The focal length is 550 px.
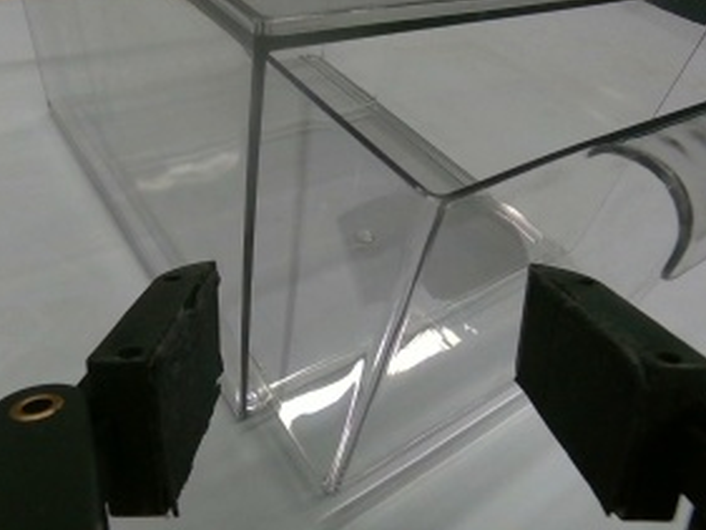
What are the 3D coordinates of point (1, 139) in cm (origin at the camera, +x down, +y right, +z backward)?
(-5.5, -15.3, -22.6)

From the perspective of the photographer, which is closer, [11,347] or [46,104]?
[11,347]

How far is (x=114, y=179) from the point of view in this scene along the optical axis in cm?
19.3

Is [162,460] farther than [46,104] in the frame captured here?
No

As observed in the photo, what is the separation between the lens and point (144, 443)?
0.226 feet

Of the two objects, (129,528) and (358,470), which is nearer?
(129,528)

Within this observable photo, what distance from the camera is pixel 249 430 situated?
0.505 feet

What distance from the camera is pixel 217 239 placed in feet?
0.35

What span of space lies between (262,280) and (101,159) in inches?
4.92

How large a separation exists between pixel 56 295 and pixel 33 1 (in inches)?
4.64

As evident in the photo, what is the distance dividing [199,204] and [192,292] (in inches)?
1.56

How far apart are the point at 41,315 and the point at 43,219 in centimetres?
4.7

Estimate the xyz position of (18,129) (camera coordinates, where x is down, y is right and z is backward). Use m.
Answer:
(-0.061, -0.150, -0.234)

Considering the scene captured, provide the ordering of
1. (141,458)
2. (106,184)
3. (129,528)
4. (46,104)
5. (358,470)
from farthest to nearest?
(46,104) → (106,184) → (358,470) → (129,528) → (141,458)

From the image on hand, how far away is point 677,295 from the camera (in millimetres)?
231

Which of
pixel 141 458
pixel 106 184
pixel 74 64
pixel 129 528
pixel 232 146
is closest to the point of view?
pixel 141 458

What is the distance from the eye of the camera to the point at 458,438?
16.5 cm

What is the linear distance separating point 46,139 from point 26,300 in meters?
0.09

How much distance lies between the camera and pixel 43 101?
0.827 feet

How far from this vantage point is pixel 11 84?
257 millimetres

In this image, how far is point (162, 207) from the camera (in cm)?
15.4

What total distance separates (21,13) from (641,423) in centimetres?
37.9

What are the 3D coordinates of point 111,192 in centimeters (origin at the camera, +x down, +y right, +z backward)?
(-2.8, -9.3, -20.3)
